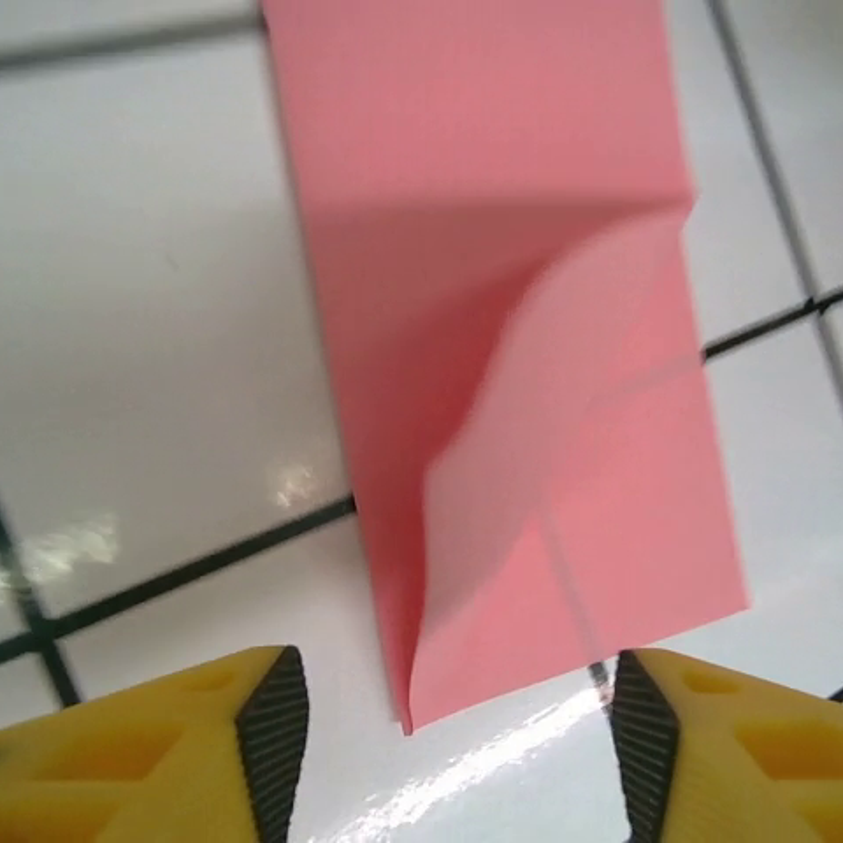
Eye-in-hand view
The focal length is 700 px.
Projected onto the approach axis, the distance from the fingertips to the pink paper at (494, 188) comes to 10 cm.
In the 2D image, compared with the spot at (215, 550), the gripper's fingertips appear lower.
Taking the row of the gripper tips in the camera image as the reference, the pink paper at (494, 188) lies above it.
